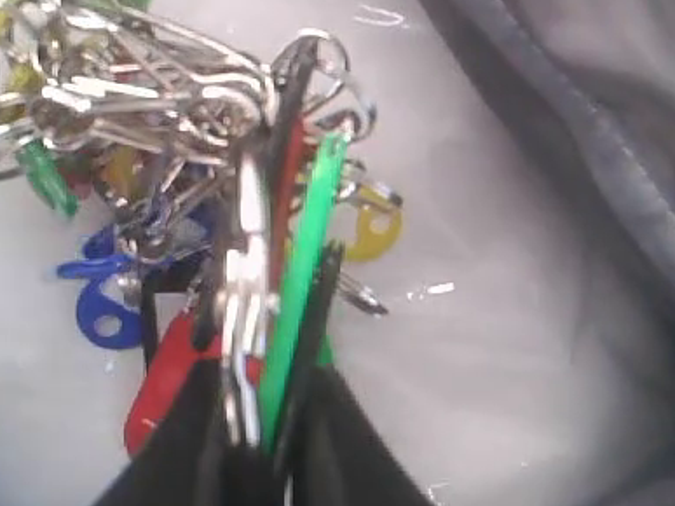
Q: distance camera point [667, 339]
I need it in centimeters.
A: About 24.6 centimeters.
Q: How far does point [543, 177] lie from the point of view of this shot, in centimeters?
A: About 24.5 centimeters.
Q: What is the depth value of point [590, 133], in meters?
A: About 0.171 meters.
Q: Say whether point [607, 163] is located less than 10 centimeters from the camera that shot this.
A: No.
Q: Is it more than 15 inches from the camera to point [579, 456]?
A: No.
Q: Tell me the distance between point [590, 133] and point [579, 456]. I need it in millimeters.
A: About 106 millimeters.
